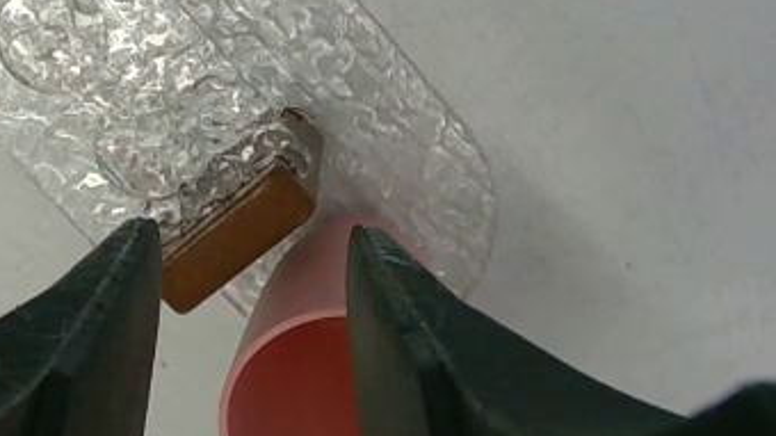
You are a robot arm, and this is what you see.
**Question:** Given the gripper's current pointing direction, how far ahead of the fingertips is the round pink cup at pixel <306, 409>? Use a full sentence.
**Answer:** The fingertips would come level with the round pink cup at pixel <306, 409> after a forward move of 1.7 inches.

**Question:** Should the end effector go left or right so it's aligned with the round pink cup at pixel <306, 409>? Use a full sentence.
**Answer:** Aligning the TCP with the round pink cup at pixel <306, 409> requires a shift to the right.

